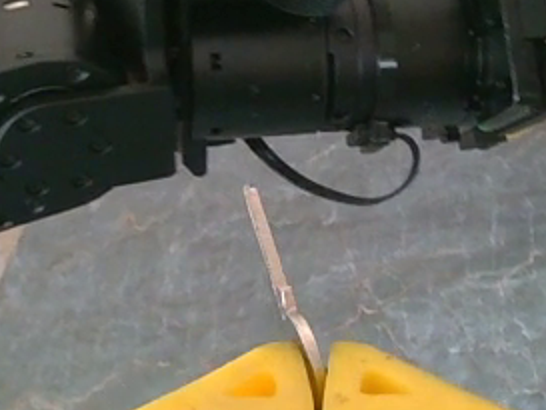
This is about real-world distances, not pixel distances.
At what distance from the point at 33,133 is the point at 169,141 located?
0.04 metres

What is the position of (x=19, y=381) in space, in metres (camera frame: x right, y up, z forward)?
(-0.203, -0.139, 0.668)

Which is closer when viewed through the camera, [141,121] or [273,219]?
[141,121]

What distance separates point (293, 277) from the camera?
0.49 metres

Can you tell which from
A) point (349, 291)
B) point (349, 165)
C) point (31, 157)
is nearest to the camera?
point (31, 157)

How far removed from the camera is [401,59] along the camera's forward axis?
0.27m

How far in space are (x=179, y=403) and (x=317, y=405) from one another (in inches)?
0.53

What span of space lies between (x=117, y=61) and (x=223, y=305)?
0.992 feet

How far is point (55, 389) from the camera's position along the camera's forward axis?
62.7 centimetres

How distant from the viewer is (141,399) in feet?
1.80

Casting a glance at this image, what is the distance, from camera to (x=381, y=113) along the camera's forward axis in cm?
27.9

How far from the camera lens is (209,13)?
25.5cm

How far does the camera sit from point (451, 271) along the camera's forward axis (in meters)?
0.41

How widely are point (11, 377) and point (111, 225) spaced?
14.8 cm

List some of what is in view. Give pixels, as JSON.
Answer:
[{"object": "key", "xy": [271, 251]}]

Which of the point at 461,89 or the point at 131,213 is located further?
the point at 131,213

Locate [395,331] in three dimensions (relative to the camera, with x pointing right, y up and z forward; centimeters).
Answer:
(6.5, -6.5, 42.3)

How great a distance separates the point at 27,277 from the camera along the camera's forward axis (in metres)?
0.73
